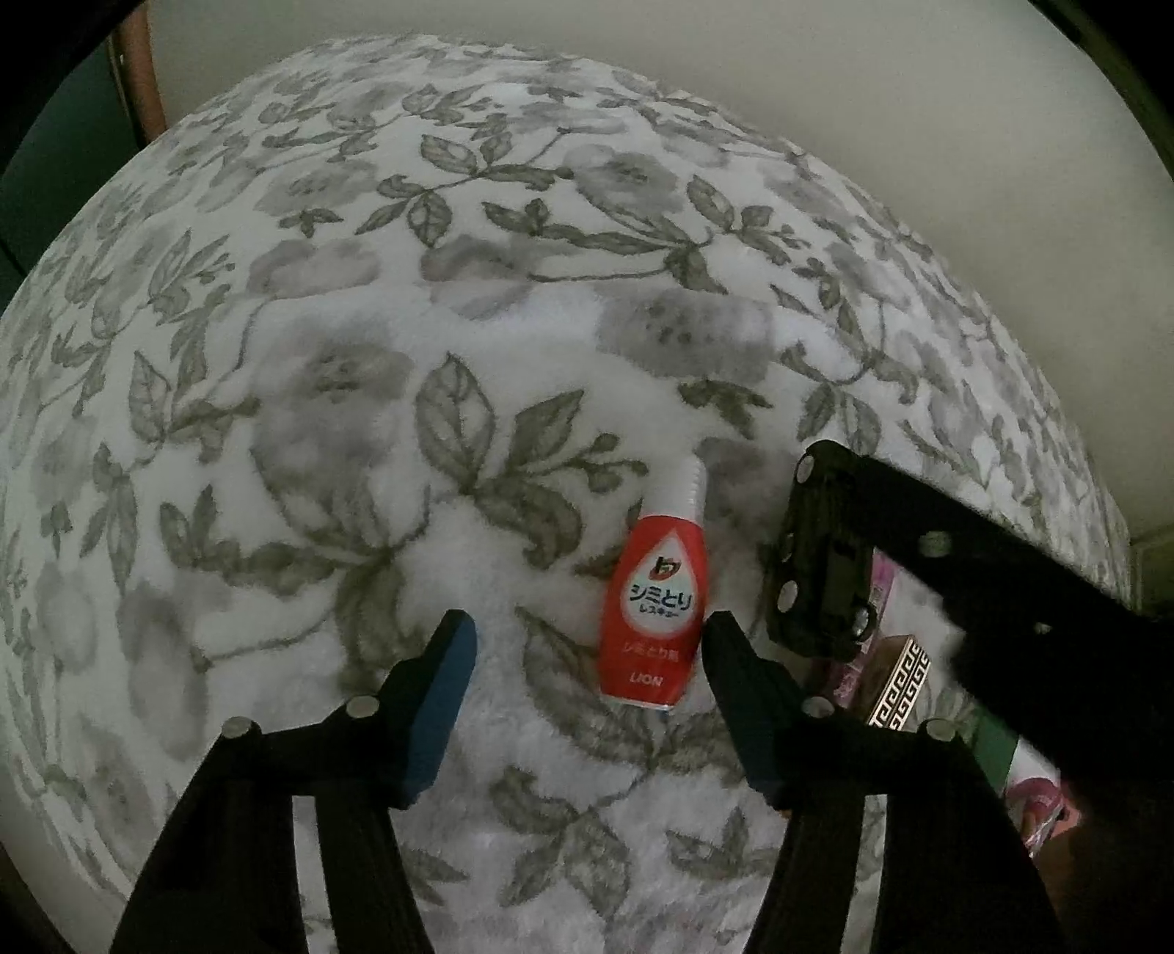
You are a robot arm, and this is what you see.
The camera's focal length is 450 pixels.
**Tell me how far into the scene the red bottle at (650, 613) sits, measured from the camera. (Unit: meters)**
I'd estimate 0.116 meters.

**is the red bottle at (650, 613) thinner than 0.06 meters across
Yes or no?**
yes

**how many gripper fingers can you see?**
two

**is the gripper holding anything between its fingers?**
no, its fingers are open and not gripping anything

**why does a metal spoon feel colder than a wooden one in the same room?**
metal conducts heat away from your hand faster than wood does.

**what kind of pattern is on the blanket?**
grey flowers and leaves

